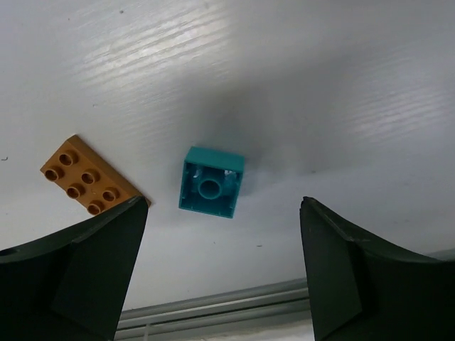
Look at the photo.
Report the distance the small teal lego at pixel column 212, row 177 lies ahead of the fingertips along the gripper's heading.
0.012m
